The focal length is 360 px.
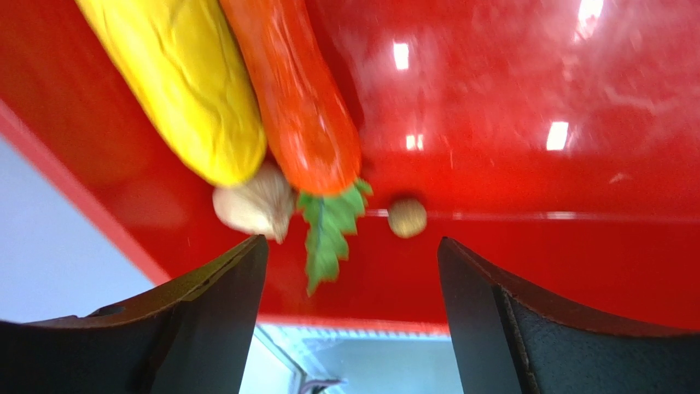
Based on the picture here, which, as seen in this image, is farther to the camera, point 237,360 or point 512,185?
point 512,185

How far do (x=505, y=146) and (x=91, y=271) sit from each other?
276 mm

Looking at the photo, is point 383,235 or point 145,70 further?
point 383,235

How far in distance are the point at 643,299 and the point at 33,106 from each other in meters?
0.29

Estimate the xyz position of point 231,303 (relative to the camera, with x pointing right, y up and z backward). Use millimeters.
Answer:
(-37, -31, -104)

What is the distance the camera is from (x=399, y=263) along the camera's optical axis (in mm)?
220

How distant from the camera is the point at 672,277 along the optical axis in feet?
0.65

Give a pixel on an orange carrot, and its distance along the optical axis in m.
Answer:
(296, 99), 0.144 m

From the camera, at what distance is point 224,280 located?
9.9 cm

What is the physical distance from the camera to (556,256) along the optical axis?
0.700 ft

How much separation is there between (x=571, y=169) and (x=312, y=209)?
0.14 metres

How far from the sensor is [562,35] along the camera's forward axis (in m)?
0.14

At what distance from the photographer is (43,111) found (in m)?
0.12

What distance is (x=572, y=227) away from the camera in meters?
0.22

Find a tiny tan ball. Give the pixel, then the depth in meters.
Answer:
(406, 217), 0.218 meters

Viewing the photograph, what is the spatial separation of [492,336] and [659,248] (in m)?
0.19

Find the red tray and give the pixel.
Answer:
[534, 123]

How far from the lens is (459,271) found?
12.0 cm

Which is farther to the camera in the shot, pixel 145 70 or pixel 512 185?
pixel 512 185

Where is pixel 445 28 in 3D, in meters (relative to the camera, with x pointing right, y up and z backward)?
(0.038, 0.071, -0.147)
